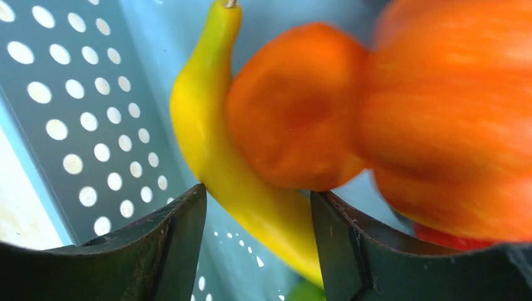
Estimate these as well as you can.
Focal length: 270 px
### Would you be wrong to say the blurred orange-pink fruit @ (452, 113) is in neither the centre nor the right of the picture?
Yes.

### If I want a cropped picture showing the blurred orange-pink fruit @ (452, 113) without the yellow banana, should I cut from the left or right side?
Left.

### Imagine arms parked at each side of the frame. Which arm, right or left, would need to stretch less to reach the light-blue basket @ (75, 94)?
Left.

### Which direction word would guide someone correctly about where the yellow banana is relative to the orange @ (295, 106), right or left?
Left.

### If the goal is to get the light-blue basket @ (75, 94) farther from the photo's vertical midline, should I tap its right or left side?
Right.

